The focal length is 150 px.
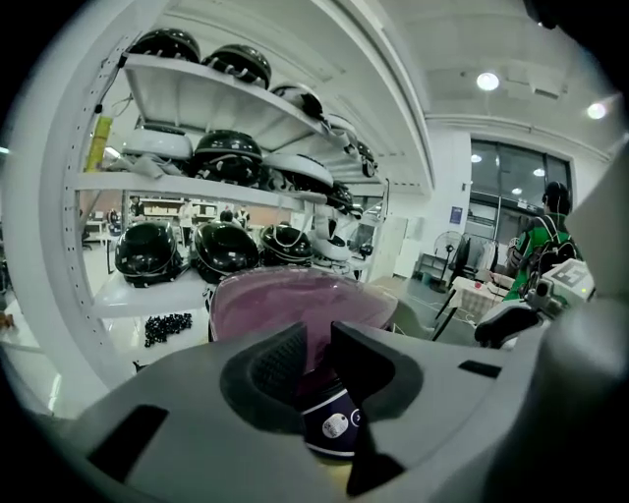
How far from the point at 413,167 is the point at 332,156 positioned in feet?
7.156

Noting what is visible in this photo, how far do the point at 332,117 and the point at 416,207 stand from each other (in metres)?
4.057

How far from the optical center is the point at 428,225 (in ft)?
11.192

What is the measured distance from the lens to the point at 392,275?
382.3 centimetres

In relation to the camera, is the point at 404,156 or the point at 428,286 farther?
the point at 428,286

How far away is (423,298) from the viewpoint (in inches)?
97.09

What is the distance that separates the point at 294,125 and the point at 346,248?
897 millimetres

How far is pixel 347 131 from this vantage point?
725 mm

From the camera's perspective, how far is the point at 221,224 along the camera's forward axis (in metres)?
0.688

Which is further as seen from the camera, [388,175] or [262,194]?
[388,175]

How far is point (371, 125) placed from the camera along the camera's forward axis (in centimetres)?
173.7

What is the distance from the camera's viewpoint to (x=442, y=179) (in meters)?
3.088

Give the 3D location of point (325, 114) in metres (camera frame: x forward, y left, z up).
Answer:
(0.727, -0.058, 0.829)

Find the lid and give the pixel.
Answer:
[294,303]

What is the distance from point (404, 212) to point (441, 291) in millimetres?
2374

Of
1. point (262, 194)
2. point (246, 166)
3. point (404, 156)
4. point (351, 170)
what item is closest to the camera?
point (246, 166)

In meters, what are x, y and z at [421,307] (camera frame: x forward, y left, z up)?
(2.104, -1.763, -0.979)

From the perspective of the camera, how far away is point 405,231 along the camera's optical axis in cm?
372.4
